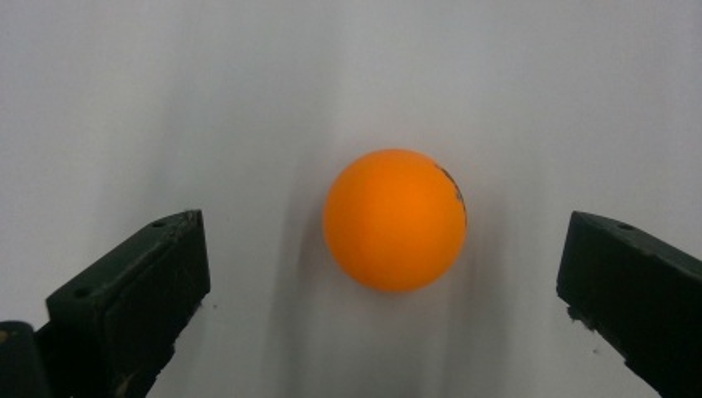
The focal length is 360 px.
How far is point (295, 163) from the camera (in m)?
0.14
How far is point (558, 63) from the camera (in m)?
0.13
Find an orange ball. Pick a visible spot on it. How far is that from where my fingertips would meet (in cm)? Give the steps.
Where the fingertips would meet: at (381, 223), depth ≈ 11.4 cm
Orange ball: at (396, 218), depth ≈ 9.0 cm
Ahead = object depth - fingertip depth = 9.0 - 11.4 = -2.4 cm
Right of the fingertips ≈ 0.2 cm
Down from the fingertips ≈ -0.3 cm
Total distance = √(ahead² + right² + down²) = √((-2.4)² + 0.2² + (-0.3)²) = 2.4 cm
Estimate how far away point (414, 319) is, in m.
0.12
